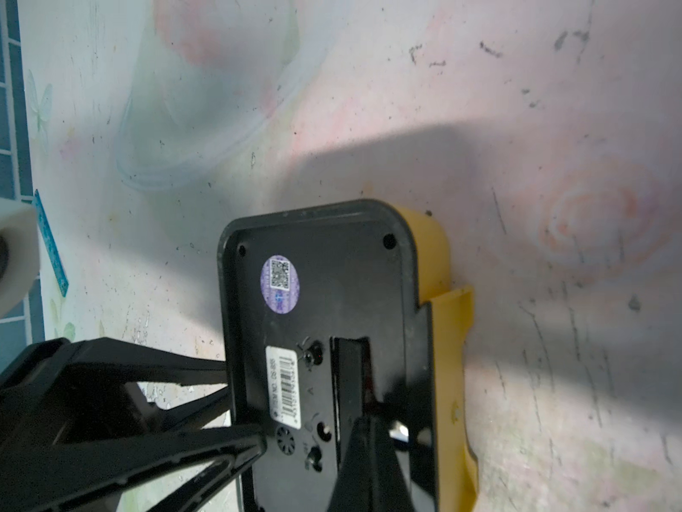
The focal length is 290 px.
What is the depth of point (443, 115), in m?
0.119
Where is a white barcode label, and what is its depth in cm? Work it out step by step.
Pixel: (280, 358)
Opposite edges: (280, 348), (286, 424)
Apparent span = √((286 − 280)² + (424 − 348)²) = 76 px
Physical span ≈ 3.1 cm
Distance from the camera = focal length × physical span ÷ apparent span = 290 × 3.1 ÷ 76 = 11.8 cm
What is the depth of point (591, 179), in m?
0.096
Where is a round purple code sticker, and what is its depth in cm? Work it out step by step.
Pixel: (278, 280)
Opposite edges: (272, 256), (286, 312)
Apparent span = √((286 − 272)² + (312 − 256)²) = 58 px
Physical span ≈ 2.3 cm
Distance from the camera = focal length × physical span ÷ apparent span = 290 × 2.3 ÷ 58 = 11.5 cm
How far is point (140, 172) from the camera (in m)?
0.260
